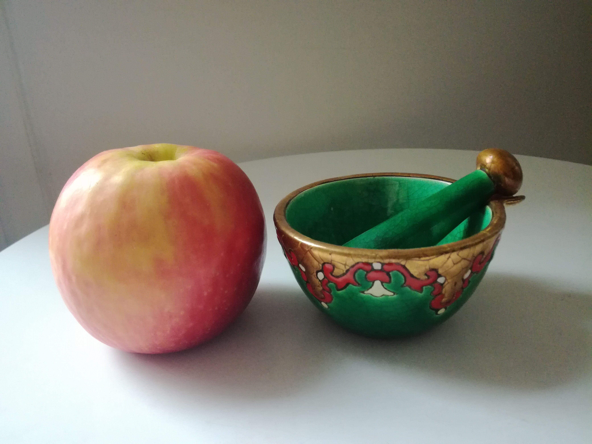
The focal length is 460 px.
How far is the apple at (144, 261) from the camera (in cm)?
18.0
